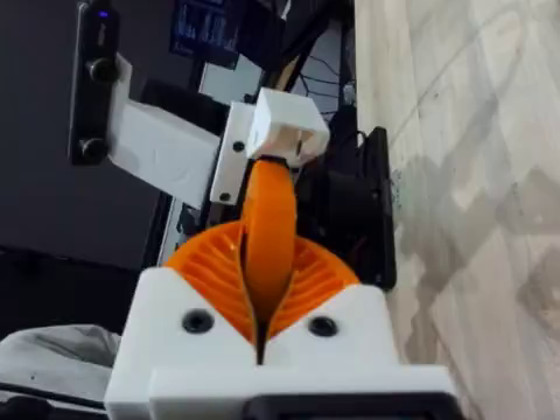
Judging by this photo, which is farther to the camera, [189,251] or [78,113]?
[78,113]

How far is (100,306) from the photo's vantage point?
1.73m

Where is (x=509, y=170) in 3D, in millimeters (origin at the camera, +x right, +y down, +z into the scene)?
(160, -28, 313)

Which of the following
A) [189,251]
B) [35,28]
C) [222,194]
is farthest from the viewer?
[35,28]

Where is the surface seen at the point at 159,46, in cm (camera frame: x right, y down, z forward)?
(-78.5, -106.7, 270.8)

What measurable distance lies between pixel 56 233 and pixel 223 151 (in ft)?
6.48

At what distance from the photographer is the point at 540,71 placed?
30.6 cm

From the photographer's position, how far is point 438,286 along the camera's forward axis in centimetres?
35.8

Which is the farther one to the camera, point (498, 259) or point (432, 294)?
point (432, 294)

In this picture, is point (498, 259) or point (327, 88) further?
point (327, 88)

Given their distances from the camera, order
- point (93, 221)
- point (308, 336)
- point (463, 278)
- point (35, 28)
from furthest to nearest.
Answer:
point (35, 28) > point (93, 221) > point (463, 278) > point (308, 336)

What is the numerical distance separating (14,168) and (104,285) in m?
0.81

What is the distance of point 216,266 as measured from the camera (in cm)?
16.7

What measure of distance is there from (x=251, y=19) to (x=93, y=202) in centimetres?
118.0

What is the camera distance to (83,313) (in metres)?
1.70

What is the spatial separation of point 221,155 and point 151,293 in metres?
0.15

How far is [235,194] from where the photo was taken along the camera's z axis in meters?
0.29

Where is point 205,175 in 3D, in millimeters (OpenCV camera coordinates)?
(-53, -25, 302)

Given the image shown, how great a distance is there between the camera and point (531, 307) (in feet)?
0.89

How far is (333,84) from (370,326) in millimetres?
2629

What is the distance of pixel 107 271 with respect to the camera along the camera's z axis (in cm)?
181.9

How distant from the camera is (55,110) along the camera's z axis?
2196 millimetres

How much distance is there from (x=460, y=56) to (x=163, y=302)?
1.222 feet
